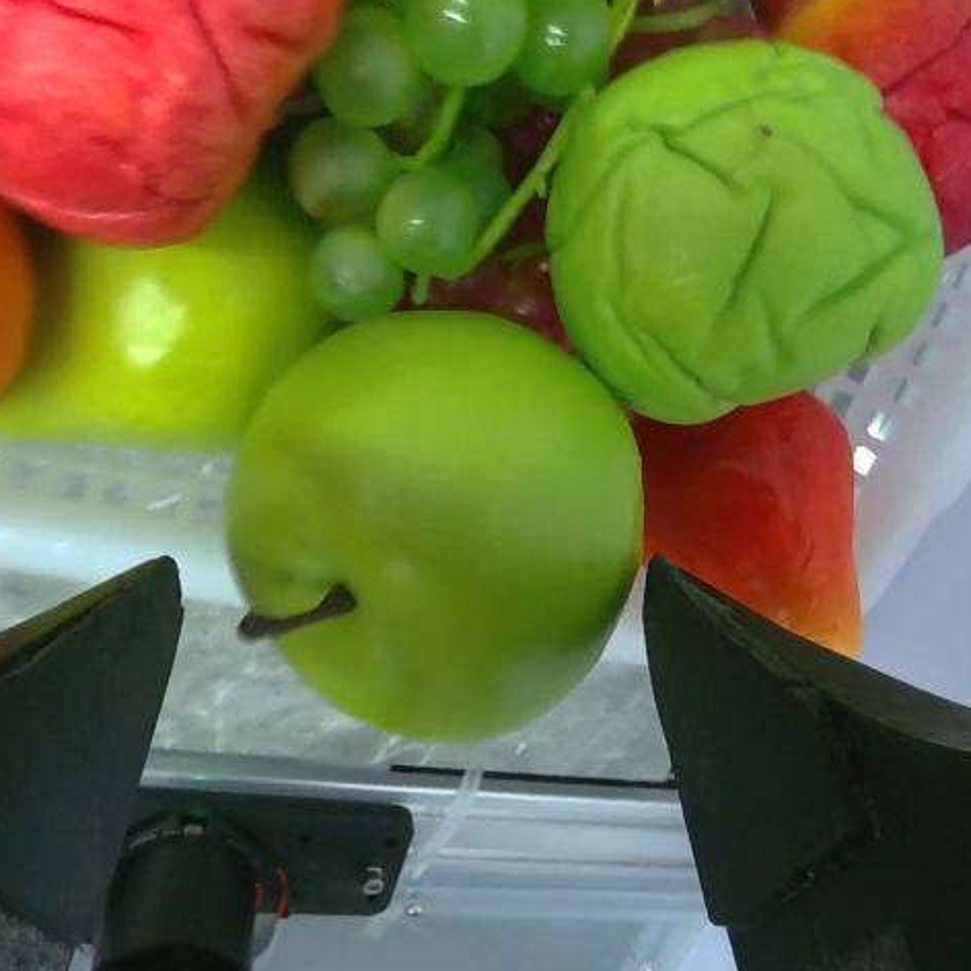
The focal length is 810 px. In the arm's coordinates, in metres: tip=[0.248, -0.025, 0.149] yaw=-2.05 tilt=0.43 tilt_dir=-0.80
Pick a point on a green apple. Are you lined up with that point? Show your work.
Green apple: at (441, 525)
Where the gripper would land: (405, 579)
Offset right in the picture: about 0.005 m
Offset up in the picture: about 0.021 m
Picture right, in the arm's axes = (cos(yaw), sin(yaw)) = (cos(-2.05), sin(-2.05)) = (-0.461, -0.887)
Picture up, in the arm's axes = (-sin(yaw), cos(yaw)) = (0.887, -0.461)
Move = offset right * picture right + offset up * picture up = 0.005 * (-0.461, -0.887) + 0.021 * (0.887, -0.461) = (0.016, -0.014) m
New position = tip + move = (0.248, -0.025) + (0.016, -0.014) = (0.264, -0.039) m
Length of the move = sqrt(0.016^2 + (-0.014)^2) = 0.021 m
Lined up (within 0.02 m)? 0.021 >= 0.02, so no
